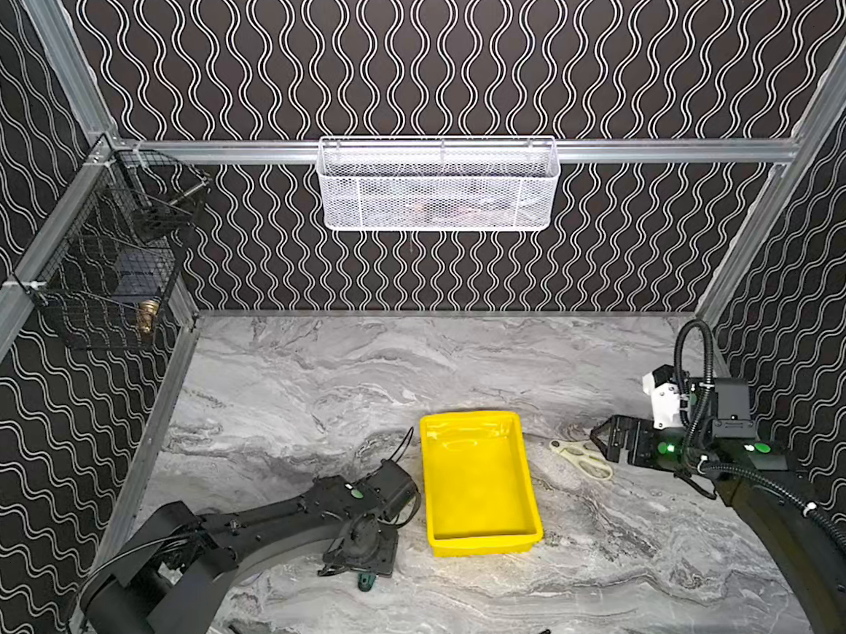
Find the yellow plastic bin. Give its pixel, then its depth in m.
(480, 492), 0.940 m
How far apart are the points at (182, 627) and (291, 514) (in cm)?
15.0
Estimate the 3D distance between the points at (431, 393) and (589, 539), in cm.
39.7
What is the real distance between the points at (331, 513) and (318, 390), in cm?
52.5
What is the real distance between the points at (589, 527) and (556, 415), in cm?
23.0
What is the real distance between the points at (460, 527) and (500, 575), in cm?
10.3
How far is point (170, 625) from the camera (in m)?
0.432
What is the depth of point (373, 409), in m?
1.069
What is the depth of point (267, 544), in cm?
51.2
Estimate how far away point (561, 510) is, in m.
0.938
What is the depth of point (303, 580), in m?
0.864
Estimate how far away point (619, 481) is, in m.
0.974
